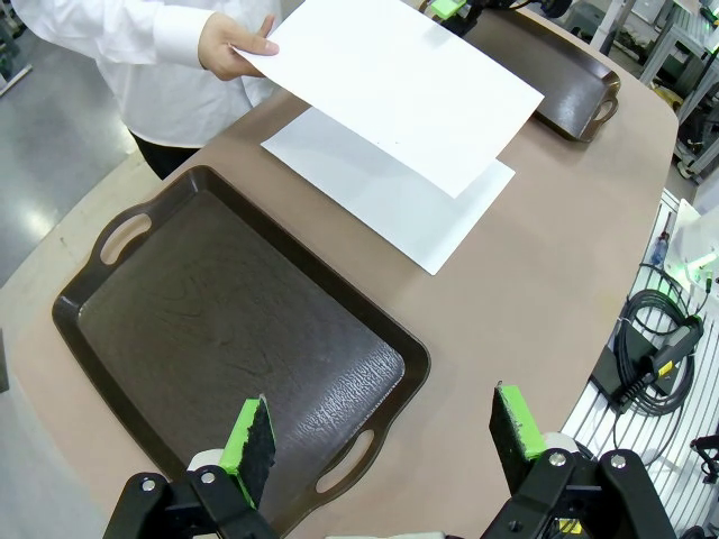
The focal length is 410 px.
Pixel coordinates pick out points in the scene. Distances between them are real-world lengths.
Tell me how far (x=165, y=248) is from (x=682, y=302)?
91.5 centimetres

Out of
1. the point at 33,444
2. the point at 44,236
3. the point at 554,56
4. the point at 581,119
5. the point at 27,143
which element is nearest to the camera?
the point at 581,119

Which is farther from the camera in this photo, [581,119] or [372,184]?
[581,119]

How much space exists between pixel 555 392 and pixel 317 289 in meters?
0.309

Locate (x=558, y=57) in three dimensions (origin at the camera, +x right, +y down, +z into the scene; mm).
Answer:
(405, -432, 666)

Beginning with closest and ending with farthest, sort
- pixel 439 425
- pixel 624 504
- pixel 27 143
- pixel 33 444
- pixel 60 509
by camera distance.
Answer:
pixel 624 504 < pixel 439 425 < pixel 60 509 < pixel 33 444 < pixel 27 143

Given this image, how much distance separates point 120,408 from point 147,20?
44.6 cm

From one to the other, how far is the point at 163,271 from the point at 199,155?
0.180 metres

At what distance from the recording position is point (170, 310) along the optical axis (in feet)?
1.451

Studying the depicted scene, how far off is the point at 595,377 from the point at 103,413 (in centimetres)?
71.0

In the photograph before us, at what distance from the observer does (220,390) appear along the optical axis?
0.412 m

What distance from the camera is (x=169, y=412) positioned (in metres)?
0.397

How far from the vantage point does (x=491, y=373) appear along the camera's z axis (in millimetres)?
437

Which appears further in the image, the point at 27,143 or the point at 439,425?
the point at 27,143

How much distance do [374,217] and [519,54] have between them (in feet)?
1.561

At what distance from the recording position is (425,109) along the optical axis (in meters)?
0.394

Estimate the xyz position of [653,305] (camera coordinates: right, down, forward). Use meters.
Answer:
(0.562, 0.063, 0.625)

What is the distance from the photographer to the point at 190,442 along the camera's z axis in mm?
387

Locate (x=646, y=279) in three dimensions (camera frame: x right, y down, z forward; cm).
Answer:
(56.2, 1.2, 64.8)

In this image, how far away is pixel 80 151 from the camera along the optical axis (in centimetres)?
161.6

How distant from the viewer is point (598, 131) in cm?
56.3

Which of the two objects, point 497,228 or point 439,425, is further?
point 497,228

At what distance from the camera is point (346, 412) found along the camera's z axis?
0.411 m
